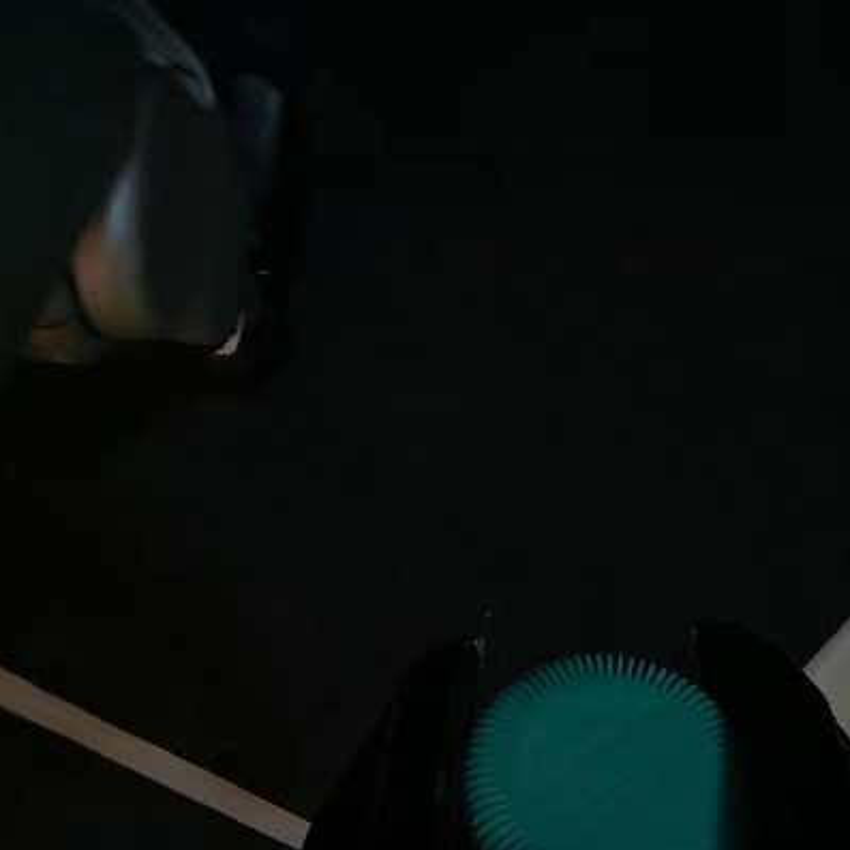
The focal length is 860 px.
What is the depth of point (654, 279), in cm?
54.1
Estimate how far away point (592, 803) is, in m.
0.08
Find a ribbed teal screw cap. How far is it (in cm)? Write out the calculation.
Location: (598, 799)
Edge pixels: (469, 821), (735, 821)
Size in pixels = 735 − 469 = 266 px
Actual size ≈ 2.5 cm
Depth = focal length × actual size / size in pixels = 860 × 2.5 / 266 = 8.1 cm
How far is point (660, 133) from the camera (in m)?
0.51
